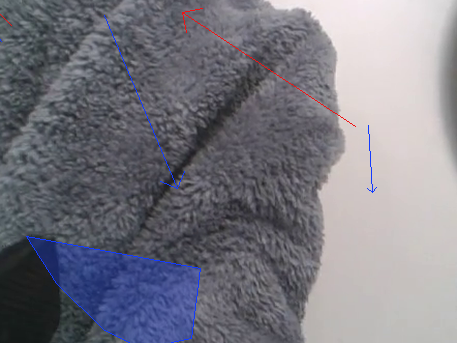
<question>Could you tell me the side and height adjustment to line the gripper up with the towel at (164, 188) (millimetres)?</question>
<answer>left: 32, up: 4</answer>
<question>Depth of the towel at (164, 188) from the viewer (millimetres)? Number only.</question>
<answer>166</answer>
